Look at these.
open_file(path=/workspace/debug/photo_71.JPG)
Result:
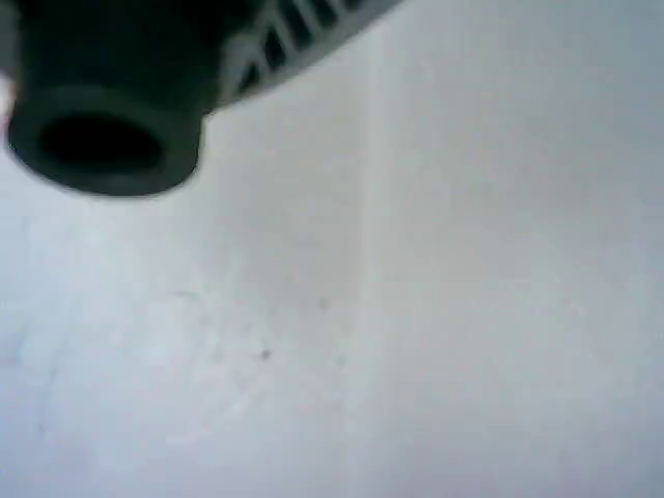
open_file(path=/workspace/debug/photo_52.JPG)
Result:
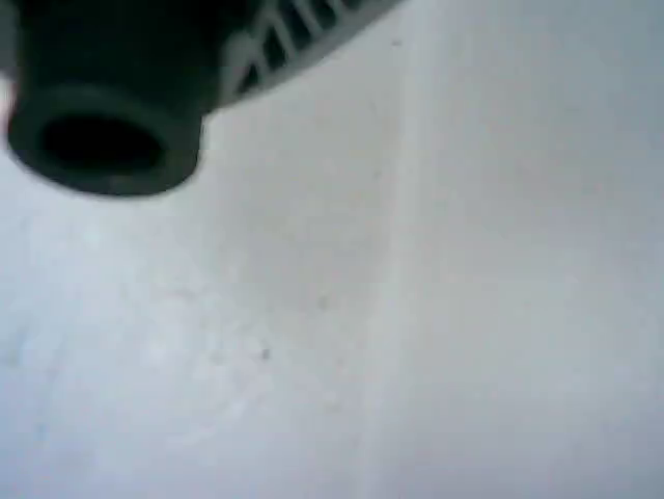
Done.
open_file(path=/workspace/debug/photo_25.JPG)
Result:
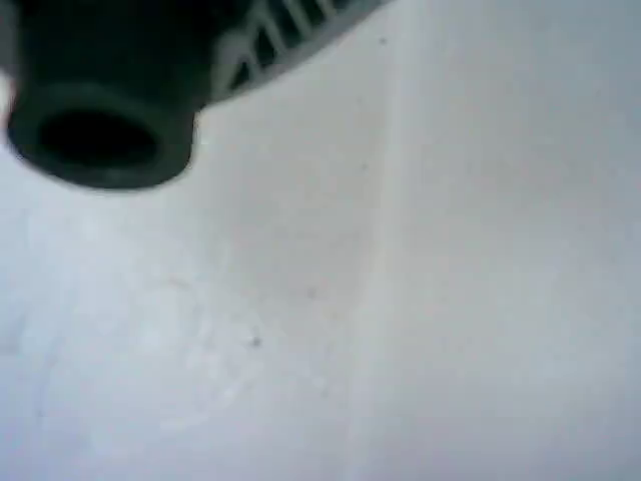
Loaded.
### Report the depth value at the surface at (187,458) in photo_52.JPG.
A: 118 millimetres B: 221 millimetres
B

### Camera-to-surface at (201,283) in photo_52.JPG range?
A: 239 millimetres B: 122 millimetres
A

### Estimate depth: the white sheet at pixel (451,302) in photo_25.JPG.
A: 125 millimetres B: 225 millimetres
B

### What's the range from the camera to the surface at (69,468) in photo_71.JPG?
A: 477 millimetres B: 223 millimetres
B

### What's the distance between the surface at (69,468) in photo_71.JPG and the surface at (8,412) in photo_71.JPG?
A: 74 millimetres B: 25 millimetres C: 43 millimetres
C

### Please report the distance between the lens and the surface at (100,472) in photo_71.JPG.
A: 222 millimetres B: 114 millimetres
A

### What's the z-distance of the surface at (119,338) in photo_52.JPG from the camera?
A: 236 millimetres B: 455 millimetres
A

